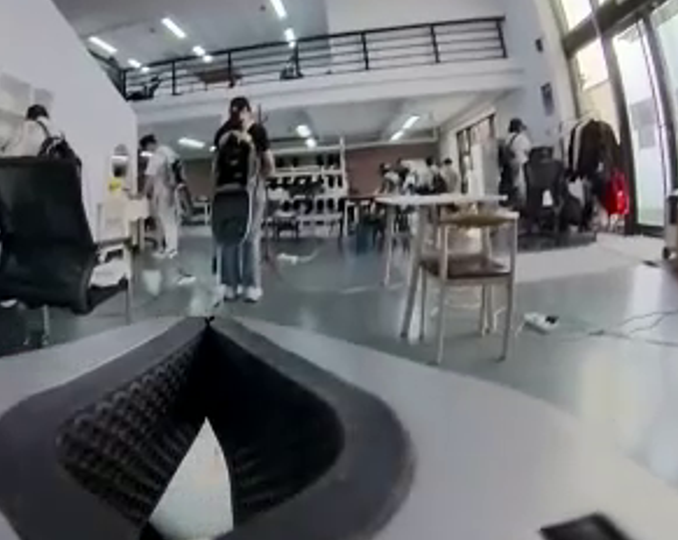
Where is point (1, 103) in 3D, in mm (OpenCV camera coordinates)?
(-2705, -1193, 1755)

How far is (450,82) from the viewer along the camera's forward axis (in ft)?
17.18

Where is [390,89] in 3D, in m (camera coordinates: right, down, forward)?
(0.948, -2.732, 5.248)

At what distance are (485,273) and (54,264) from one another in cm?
186.7

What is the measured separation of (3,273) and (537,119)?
6.12 meters

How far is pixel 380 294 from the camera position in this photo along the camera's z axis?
2.90 metres

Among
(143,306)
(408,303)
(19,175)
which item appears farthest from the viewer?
(143,306)

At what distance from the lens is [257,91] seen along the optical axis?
519.7 centimetres

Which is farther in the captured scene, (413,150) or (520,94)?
(413,150)

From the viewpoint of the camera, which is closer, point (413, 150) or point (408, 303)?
point (408, 303)

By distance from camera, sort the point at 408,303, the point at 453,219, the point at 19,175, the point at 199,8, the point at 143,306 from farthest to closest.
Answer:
the point at 199,8 → the point at 143,306 → the point at 408,303 → the point at 453,219 → the point at 19,175

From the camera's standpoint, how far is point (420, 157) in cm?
606.2

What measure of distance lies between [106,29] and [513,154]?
6.83 m

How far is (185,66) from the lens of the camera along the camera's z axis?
5.20 m

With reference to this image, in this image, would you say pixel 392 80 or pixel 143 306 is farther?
pixel 392 80

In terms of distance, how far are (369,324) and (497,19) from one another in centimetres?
557.6

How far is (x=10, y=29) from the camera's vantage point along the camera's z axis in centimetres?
169.2

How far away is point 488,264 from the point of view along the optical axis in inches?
73.57

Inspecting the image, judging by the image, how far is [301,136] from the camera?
232.81 inches

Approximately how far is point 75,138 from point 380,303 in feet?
11.32

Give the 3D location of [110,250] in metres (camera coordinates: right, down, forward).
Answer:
(-0.948, -0.032, 1.310)

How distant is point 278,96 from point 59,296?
5.09 m

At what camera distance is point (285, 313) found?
2541 mm
